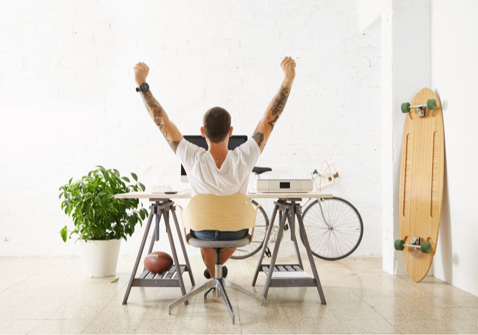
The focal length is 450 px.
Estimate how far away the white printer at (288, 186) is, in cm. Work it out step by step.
Edges: (256, 185), (313, 185)
Real span ≈ 38.1 cm
Apparent span = 313 - 256 = 57 px
Depth = focal length · real span / apparent span = 450 · 38.1 / 57 = 300.8 cm
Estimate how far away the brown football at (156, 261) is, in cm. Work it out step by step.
Edges: (143, 262), (173, 262)
Real span ≈ 20.0 cm
Apparent span = 173 - 143 = 30 px
Depth = focal length · real span / apparent span = 450 · 20.0 / 30 = 300.0 cm
